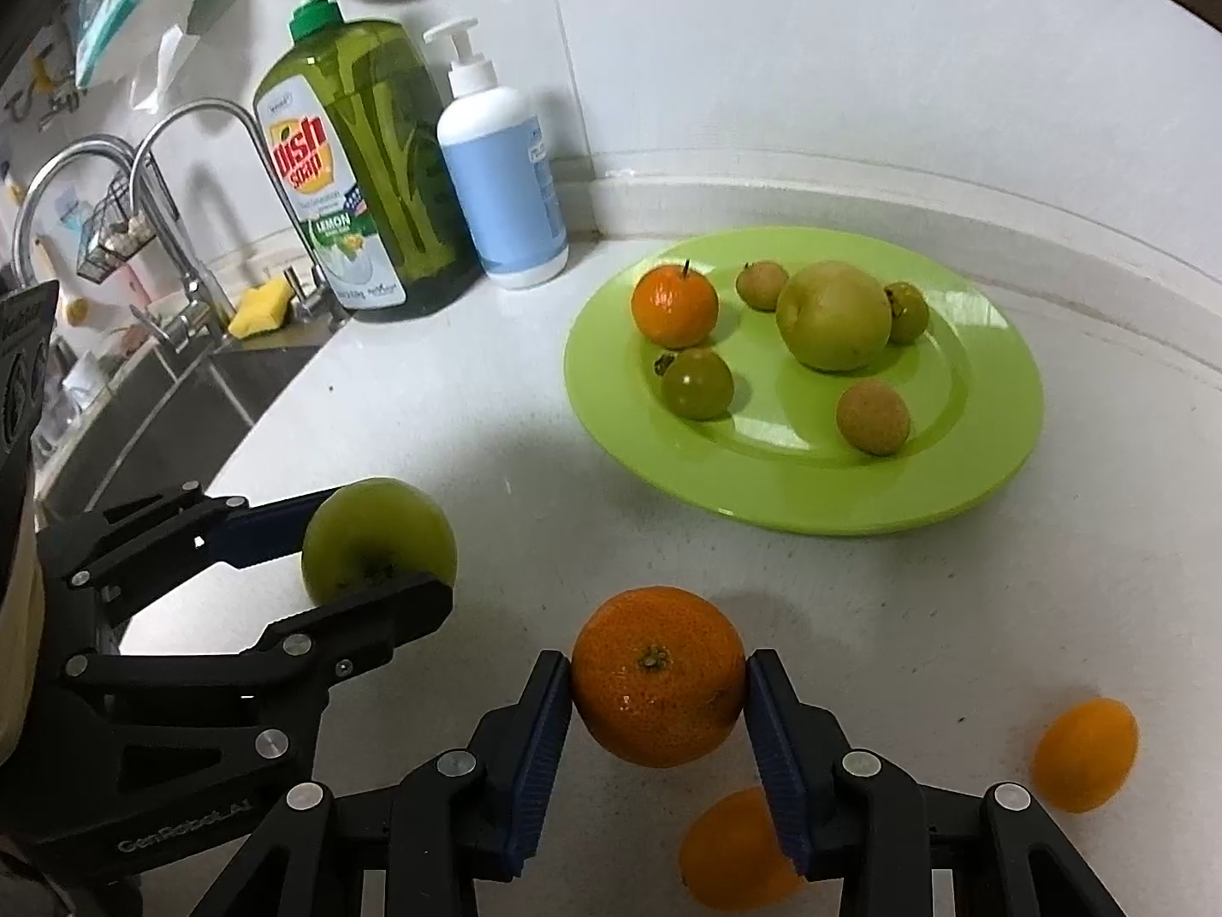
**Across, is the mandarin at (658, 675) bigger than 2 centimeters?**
Yes.

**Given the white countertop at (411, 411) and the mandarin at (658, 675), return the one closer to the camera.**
The mandarin.

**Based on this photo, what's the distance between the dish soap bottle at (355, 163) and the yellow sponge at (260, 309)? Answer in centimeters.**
30.4 centimeters.

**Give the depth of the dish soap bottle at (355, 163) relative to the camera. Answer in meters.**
0.216 meters.

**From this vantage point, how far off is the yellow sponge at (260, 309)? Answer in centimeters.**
40.3 centimeters.

